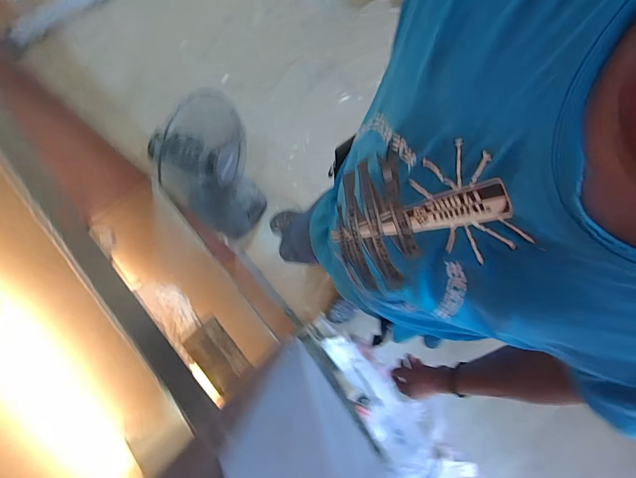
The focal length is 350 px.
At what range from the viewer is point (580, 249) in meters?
0.203

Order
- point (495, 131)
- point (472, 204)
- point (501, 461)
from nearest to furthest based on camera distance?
point (495, 131)
point (472, 204)
point (501, 461)

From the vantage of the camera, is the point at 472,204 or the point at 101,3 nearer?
the point at 472,204

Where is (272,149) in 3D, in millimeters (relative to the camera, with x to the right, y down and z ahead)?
(-199, -390, 1499)

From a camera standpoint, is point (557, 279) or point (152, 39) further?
point (152, 39)

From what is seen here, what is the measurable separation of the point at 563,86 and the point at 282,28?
1.858m

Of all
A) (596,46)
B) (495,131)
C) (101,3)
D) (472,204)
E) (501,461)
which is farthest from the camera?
(101,3)

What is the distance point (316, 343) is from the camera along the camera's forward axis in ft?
3.216

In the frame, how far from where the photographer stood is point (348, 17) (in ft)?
5.678

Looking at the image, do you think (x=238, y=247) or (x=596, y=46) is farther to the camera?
(x=238, y=247)

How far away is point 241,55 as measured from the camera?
5.611 ft

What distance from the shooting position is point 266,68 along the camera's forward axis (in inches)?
67.95

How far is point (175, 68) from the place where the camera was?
1825mm

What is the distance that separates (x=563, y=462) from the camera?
139.5 centimetres

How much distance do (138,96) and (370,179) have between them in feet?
6.052

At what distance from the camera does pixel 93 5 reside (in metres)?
1.610

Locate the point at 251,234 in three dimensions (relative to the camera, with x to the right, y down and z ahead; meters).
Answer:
(-0.281, -0.019, 1.458)

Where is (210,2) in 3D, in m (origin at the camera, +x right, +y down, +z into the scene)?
(-0.566, -1.249, 1.826)

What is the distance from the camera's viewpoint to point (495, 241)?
24.8 cm

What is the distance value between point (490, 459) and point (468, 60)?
5.311 feet

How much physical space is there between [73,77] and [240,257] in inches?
46.38

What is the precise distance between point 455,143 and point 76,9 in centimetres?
201.3

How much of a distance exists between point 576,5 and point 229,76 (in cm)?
177.4
